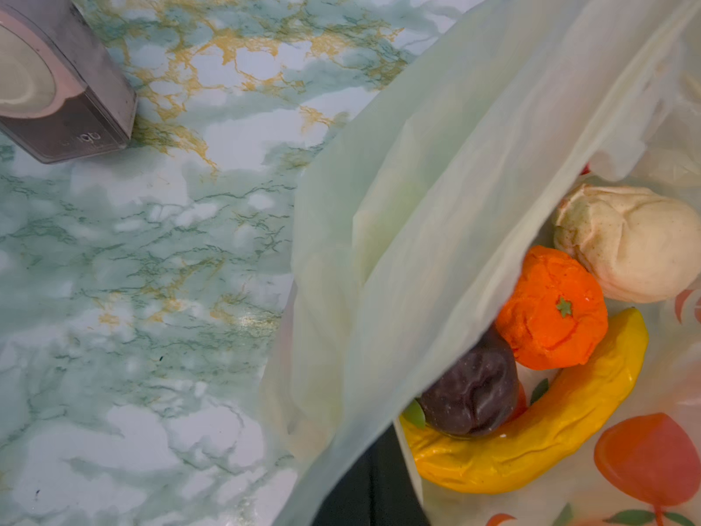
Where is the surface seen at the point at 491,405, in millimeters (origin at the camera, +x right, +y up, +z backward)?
(72, -68, -150)

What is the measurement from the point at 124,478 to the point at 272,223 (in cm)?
16.7

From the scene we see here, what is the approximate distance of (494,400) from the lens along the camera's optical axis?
0.493 feet

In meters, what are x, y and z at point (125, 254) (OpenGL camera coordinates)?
(-0.155, 0.006, -0.212)

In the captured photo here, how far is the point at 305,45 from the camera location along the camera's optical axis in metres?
0.239

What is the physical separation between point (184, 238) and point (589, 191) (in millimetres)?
267

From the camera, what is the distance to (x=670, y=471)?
141mm

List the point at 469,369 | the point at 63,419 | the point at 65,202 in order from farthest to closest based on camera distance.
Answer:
the point at 65,202 > the point at 63,419 > the point at 469,369

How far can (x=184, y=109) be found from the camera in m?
0.230

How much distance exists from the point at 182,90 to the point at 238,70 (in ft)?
0.149

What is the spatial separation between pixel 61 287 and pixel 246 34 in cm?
22.2

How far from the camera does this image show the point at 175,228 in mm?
215

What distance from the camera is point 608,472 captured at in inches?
6.22

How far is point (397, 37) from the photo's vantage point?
242mm

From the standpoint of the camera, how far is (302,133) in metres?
0.227

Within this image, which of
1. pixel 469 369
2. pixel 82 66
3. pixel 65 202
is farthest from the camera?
pixel 65 202

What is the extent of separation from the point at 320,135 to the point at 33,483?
26.8 cm

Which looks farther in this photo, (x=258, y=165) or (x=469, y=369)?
(x=258, y=165)

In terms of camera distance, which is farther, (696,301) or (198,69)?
(198,69)

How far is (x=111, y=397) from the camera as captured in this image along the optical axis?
0.650 ft

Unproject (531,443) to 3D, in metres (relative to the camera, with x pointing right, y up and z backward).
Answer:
(0.102, -0.094, -0.165)

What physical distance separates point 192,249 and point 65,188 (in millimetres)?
101
